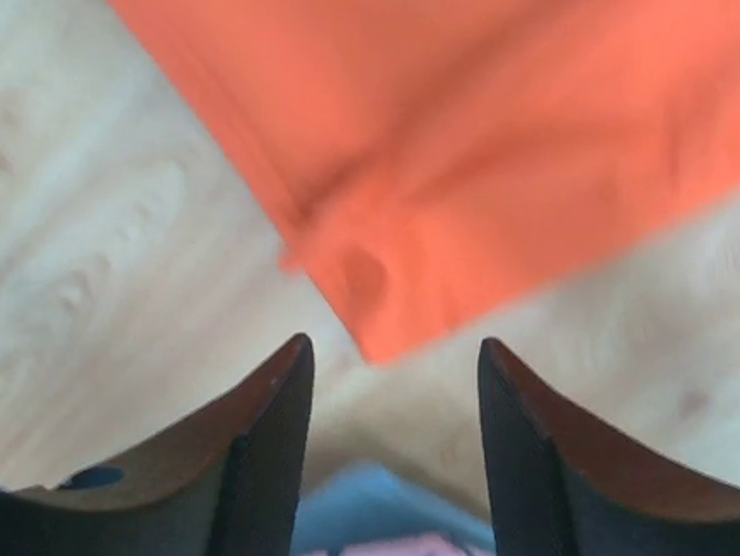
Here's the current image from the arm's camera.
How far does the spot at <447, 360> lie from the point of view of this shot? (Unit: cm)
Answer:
33.8 cm
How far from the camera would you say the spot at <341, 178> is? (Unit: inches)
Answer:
12.0 in
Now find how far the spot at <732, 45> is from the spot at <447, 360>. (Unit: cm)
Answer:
19.1 cm
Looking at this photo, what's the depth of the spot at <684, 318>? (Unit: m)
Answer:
0.313 m
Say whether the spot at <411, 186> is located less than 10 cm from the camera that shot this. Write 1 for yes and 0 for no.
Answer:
0
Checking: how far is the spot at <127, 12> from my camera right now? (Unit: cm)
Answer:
28.5 cm
